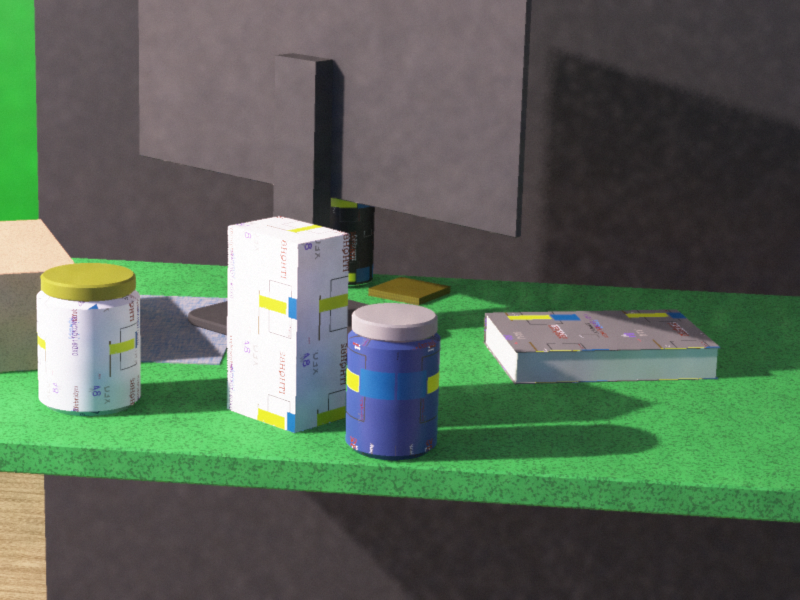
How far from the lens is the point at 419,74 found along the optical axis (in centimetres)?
180.4

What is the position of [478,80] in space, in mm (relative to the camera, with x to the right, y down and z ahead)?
(72, -202, 1758)

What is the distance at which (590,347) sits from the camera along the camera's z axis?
1.819 metres

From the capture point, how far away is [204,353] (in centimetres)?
186.8

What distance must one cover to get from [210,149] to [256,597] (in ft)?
2.516

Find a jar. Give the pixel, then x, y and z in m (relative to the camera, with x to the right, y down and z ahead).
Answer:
(89, 339), at (-0.269, 0.034, 1.657)

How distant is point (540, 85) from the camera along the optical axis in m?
2.331

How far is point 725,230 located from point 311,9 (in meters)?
0.708

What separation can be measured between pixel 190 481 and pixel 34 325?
0.917ft

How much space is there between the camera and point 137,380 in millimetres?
1703

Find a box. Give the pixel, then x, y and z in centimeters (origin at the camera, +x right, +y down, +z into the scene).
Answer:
[287, 322], at (-9.6, 1.9, 163.3)

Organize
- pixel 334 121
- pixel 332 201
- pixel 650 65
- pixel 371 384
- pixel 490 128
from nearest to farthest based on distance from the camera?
pixel 371 384 → pixel 490 128 → pixel 334 121 → pixel 332 201 → pixel 650 65

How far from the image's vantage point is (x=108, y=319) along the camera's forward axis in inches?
65.28

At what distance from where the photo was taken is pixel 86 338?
1656 millimetres

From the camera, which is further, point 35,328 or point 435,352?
point 35,328

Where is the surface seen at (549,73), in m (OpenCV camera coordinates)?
(0.182, -0.275, 2.326)

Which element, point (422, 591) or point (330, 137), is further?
point (422, 591)

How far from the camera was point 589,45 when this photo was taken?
2313mm

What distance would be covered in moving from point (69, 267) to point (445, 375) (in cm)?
37.3
